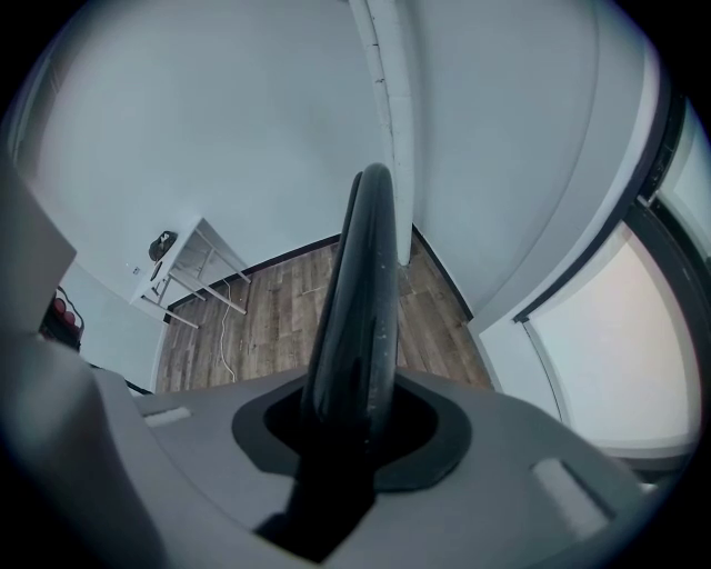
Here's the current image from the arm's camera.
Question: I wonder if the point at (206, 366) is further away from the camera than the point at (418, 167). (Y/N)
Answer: Y

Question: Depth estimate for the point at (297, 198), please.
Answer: approximately 1.21 m

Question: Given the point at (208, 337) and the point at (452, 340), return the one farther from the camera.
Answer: the point at (208, 337)

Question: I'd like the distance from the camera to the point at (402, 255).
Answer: approximately 1.21 m

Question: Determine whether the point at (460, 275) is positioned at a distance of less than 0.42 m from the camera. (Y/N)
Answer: N

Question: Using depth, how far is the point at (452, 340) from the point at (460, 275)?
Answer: approximately 0.42 m

